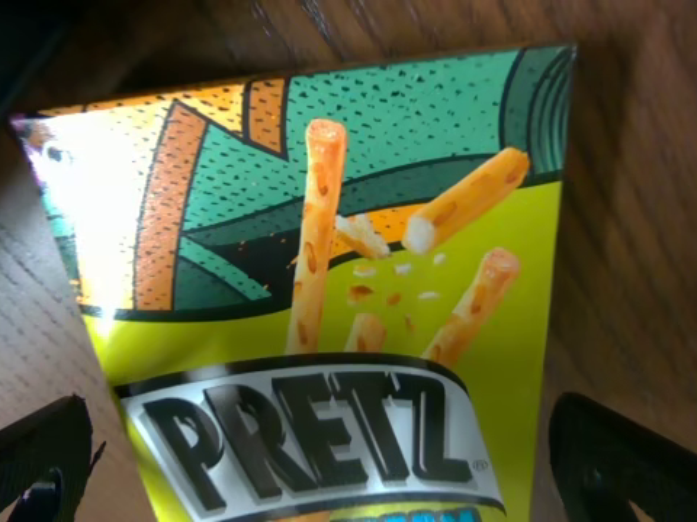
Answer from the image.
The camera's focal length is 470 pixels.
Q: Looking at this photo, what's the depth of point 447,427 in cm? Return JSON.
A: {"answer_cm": 8.0}
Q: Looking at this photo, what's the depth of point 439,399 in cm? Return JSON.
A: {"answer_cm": 7.8}
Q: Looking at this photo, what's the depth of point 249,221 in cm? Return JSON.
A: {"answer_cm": 6.8}
